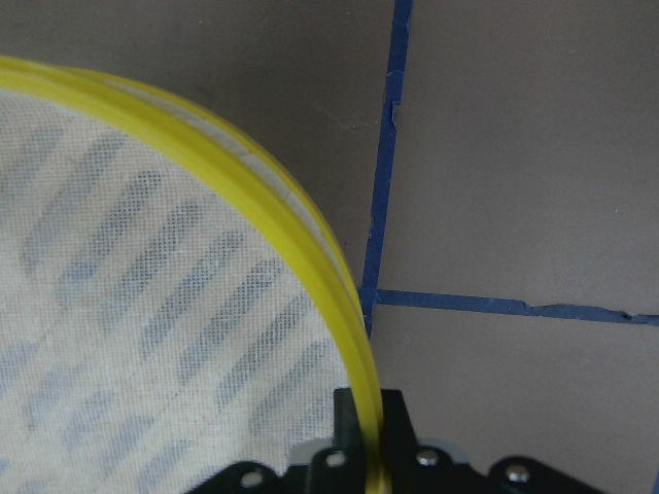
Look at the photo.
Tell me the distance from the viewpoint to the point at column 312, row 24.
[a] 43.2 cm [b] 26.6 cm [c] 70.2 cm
[b] 26.6 cm
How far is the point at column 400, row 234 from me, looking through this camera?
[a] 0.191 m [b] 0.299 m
[b] 0.299 m
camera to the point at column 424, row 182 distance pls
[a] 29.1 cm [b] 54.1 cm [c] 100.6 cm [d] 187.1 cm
[a] 29.1 cm
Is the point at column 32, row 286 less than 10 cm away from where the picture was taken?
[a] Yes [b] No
[b] No
